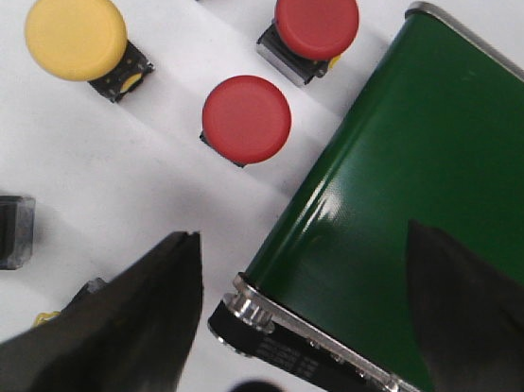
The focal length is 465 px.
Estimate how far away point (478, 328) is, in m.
0.08
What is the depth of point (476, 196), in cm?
22.6
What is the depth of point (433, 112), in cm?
22.3
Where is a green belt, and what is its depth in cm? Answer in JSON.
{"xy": [454, 164], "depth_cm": 22.4}
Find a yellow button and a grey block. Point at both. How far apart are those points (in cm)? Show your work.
Yellow button: pixel (76, 32), depth ≈ 18.9 cm
Grey block: pixel (14, 230), depth ≈ 23.0 cm
Difference across the image ≈ 10.0 cm
Depth difference = 23.0 - 18.9 = 4.1 cm
Total distance = sqrt(difference across the image^2 + depth difference^2) = sqrt(10.0^2 + 4.1^2) = 10.8 cm
